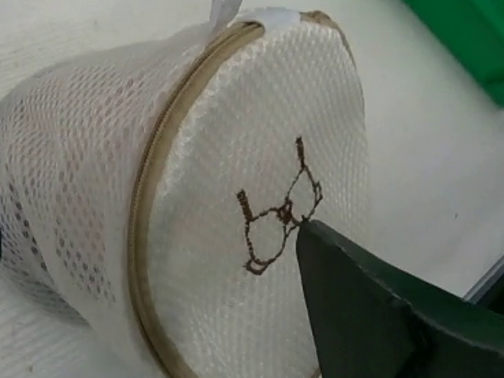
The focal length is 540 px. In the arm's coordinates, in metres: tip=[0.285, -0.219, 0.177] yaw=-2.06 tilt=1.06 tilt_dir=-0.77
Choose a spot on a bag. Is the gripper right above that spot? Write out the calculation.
Bag: pixel (81, 188)
Spot straight below the gripper: (137, 224)
Gap right in the image ~ -0.008 m
Gap up in the image ~ 0.011 m
Image right, in the arm's axes = (cos(yaw), sin(yaw)) = (cos(-2.06), sin(-2.06)) = (-0.470, -0.883)
Image up, in the arm's axes = (-sin(yaw), cos(yaw)) = (0.883, -0.470)
Move = gap right * image right + gap up * image up = -0.008 * (-0.470, -0.883) + 0.011 * (0.883, -0.470) = (0.013, 0.002) m
New position = tip + move = (0.285, -0.219) + (0.013, 0.002) = (0.298, -0.217) m
Length of the move = sqrt(0.013**2 + 0.002**2) = 0.013 m
Lined up (within 0.02 m)? 0.013 < 0.02, so yes
